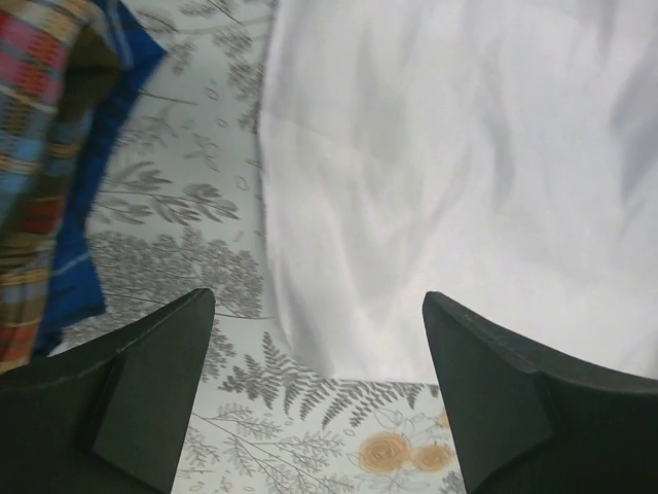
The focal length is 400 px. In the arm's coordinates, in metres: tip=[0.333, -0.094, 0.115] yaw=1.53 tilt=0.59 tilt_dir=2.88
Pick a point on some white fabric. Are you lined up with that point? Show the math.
White fabric: at (460, 148)
Going straight down, the gripper lands at: (295, 232)
Gap right in the picture ≈ 0.096 m
Gap up in the picture ≈ 0.049 m
Picture right, in the arm's axes = (cos(yaw), sin(yaw)) = (cos(1.53), sin(1.53)) = (0.041, 0.999)
Picture up, in the arm's axes = (-sin(yaw), cos(yaw)) = (-0.999, 0.041)
Move = gap right × picture right + gap up × picture up = 0.096 × (0.041, 0.999) + 0.049 × (-0.999, 0.041) = (-0.045, 0.098) m
New position = tip + move = (0.333, -0.094) + (-0.045, 0.098) = (0.288, 0.004) m
Length of the move = √((-0.045)² + 0.098²) = 0.108 m
Lined up (within 0.02 m)? 0.108 ≥ 0.02, so no
